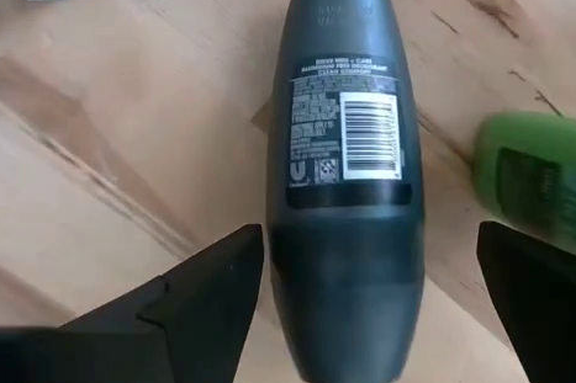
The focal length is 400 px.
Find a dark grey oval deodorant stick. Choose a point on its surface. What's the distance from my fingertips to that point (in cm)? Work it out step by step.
Where the fingertips would meet: pixel (380, 237), depth: about 10.9 cm
Dark grey oval deodorant stick: pixel (344, 203), depth: about 9.8 cm
Forward = object depth - fingertip depth = 9.8 - 10.9 = -1.1 cm
Right of the fingertips: about -1.0 cm
Down from the fingertips: about -1.0 cm
Total distance = sqrt(forward^2 + right^2 + down^2) = sqrt((-1.1)^2 + (-1.0)^2 + (-1.0)^2) = 1.8 cm
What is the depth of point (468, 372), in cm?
16.5
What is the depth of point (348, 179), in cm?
9.9
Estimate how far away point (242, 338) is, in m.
0.090
